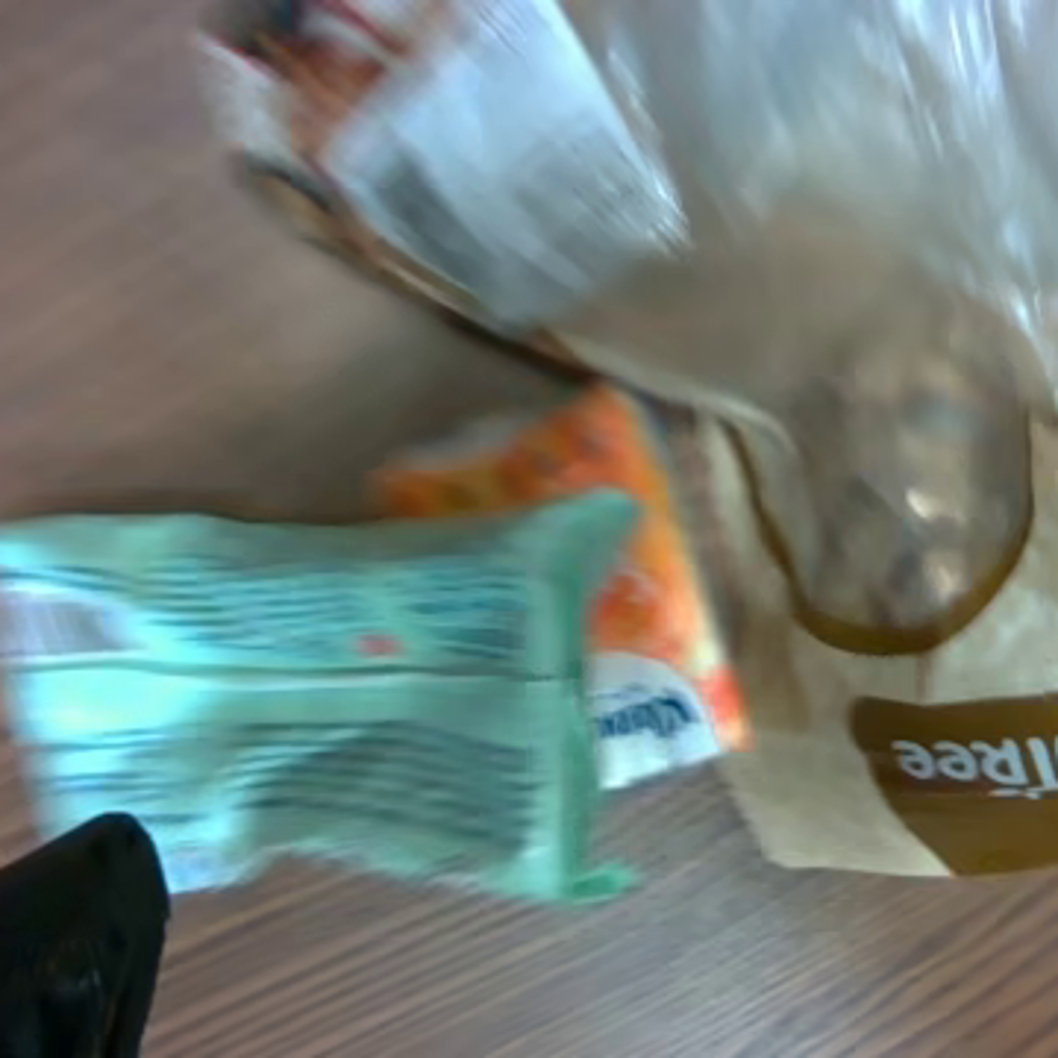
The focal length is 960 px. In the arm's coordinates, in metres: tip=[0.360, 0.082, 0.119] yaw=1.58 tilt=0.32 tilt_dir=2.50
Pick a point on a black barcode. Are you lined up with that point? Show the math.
Black barcode: pixel (42, 621)
Where the gripper would land: (572, 639)
Offset right in the picture: about -0.098 m
Offset up in the picture: about 0.002 m
Picture right, in the arm's axes = (cos(yaw), sin(yaw)) = (cos(1.58), sin(1.58)) = (-0.009, 1.000)
Picture up, in the arm's axes = (-sin(yaw), cos(yaw)) = (-1.000, -0.009)
Move = offset right * picture right + offset up * picture up = -0.098 * (-0.009, 1.000) + 0.002 * (-1.000, -0.009) = (-0.001, -0.098) m
New position = tip + move = (0.360, 0.082) + (-0.001, -0.098) = (0.359, -0.016) m
Length of the move = sqrt((-0.001)^2 + (-0.098)^2) = 0.098 m
Lined up (within 0.02 m)? 0.098 >= 0.02, so no
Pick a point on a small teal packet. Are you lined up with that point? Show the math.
Small teal packet: pixel (292, 689)
Where the gripper would land: (572, 639)
Offset right in the picture: about -0.053 m
Offset up in the picture: about -0.013 m
Picture right, in the arm's axes = (cos(yaw), sin(yaw)) = (cos(1.58), sin(1.58)) = (-0.009, 1.000)
Picture up, in the arm's axes = (-sin(yaw), cos(yaw)) = (-1.000, -0.009)
Move = offset right * picture right + offset up * picture up = -0.053 * (-0.009, 1.000) + (-0.013) * (-1.000, -0.009) = (0.013, -0.053) m
New position = tip + move = (0.360, 0.082) + (0.013, -0.053) = (0.373, 0.029) m
Length of the move = sqrt(0.013^2 + (-0.053)^2) = 0.055 m
Lined up (within 0.02 m)? 0.055 >= 0.02, so no
